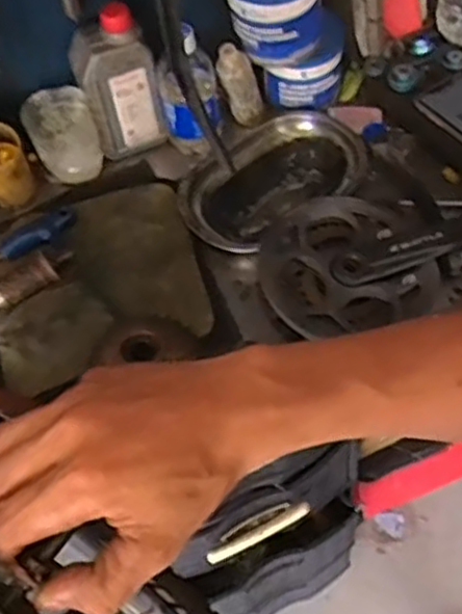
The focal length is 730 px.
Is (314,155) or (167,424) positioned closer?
(167,424)

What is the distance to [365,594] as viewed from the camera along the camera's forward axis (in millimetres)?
1402

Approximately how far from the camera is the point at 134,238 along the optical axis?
821mm

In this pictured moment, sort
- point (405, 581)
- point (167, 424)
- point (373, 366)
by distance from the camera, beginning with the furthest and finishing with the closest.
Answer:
point (405, 581) > point (373, 366) > point (167, 424)

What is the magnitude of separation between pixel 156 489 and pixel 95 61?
557mm

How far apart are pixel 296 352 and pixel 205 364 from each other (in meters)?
0.047

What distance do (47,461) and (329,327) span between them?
39.7 centimetres

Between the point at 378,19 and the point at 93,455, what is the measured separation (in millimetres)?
671

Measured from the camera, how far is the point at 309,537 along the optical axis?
3.700 ft

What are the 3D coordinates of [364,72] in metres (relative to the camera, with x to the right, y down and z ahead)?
(0.166, -0.292, 0.887)

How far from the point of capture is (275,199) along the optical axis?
2.800 ft

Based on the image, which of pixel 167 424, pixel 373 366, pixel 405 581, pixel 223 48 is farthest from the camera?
pixel 405 581

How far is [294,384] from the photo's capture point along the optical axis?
37.3 cm

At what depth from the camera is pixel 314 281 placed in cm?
73.7

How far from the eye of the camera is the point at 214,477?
352mm

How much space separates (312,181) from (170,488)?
22.47 inches

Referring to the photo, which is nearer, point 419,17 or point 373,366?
point 373,366

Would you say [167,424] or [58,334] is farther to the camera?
[58,334]

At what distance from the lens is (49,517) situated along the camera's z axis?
13.16 inches

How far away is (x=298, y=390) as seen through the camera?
0.372 metres

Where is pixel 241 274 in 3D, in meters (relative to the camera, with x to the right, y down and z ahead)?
(0.013, -0.036, 0.805)

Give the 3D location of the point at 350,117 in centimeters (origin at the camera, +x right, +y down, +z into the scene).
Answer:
(14.6, -23.2, 88.0)

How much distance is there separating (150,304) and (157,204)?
0.426 feet
